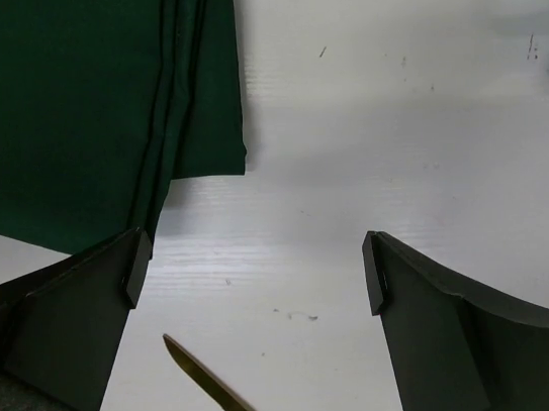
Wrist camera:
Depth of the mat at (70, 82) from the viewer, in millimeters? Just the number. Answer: 222
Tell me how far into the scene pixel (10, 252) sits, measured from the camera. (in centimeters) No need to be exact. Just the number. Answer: 27
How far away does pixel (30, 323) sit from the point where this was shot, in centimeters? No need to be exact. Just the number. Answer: 8
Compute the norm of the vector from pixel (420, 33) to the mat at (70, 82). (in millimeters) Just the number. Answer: 201
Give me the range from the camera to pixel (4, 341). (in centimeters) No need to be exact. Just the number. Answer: 8
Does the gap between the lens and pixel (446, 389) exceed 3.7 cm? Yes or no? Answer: yes
